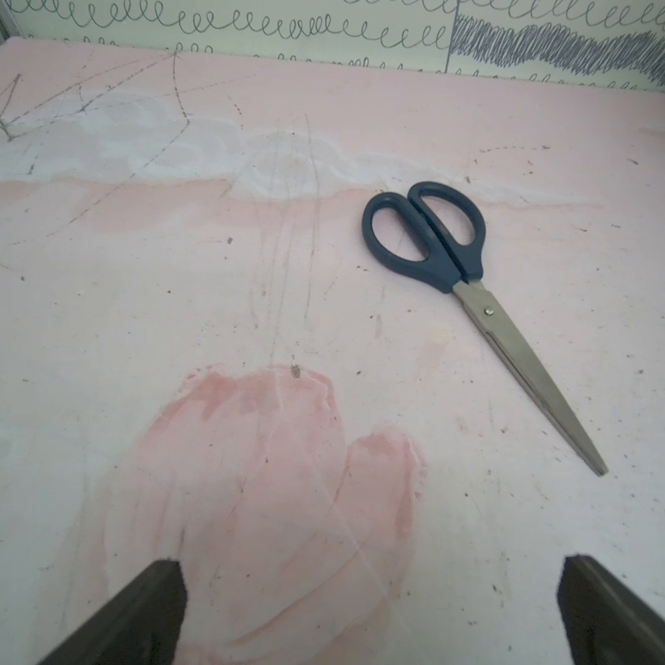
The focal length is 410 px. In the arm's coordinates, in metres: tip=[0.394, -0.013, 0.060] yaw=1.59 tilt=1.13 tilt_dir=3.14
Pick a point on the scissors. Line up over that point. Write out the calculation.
Scissors: pixel (480, 312)
Spot straight below the gripper: (366, 611)
Offset right in the image ≈ 0.053 m
Offset up in the image ≈ 0.116 m
Image right, in the arm's axes = (cos(yaw), sin(yaw)) = (cos(1.59), sin(1.59)) = (-0.019, 1.000)
Image up, in the arm's axes = (-sin(yaw), cos(yaw)) = (-1.000, -0.019)
Move = offset right · image right + offset up · image up = 0.053 · (-0.019, 1.000) + 0.116 · (-1.000, -0.019) = (-0.117, 0.051) m
Goal = tip + move = (0.394, -0.013) + (-0.117, 0.051) = (0.277, 0.038) m
Distance to move = √((-0.117)² + 0.051²) = 0.128 m
Lined up before moving (within 0.02 m)? 0.128 ≥ 0.02, so no
